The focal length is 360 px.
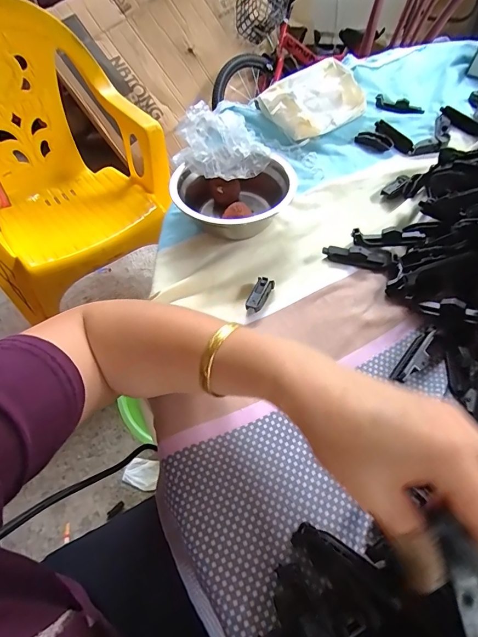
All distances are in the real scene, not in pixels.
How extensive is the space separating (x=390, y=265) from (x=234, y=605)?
0.322 m

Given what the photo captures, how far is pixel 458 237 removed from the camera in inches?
14.34

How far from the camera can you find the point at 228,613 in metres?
0.228

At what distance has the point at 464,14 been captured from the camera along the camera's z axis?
197.9 cm

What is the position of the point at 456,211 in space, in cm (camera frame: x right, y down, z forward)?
(23.0, -11.3, 38.6)

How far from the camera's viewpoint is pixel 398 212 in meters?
0.422

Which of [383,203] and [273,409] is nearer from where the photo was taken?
[273,409]

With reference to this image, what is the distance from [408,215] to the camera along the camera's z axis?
0.425 meters

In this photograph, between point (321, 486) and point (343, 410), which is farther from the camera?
point (321, 486)

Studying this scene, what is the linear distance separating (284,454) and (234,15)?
7.239ft

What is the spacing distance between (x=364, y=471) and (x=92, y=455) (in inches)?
42.06

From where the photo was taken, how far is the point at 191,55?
182.1 cm

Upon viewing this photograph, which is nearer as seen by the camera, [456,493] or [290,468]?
[456,493]

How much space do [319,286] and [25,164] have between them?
1213 millimetres

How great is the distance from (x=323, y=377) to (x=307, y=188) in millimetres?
331

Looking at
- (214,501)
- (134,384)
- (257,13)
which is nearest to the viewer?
(214,501)

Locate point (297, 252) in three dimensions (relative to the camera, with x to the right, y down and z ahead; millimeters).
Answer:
(65, -73, 404)

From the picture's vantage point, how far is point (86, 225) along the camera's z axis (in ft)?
3.916

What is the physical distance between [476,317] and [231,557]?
27.6 cm

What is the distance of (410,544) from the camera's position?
0.588 ft

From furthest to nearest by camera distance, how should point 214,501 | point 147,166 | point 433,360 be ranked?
point 147,166
point 433,360
point 214,501

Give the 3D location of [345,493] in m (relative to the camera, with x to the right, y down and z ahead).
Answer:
(0.077, 0.127, 0.264)

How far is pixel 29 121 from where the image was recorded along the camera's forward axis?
1.151 metres
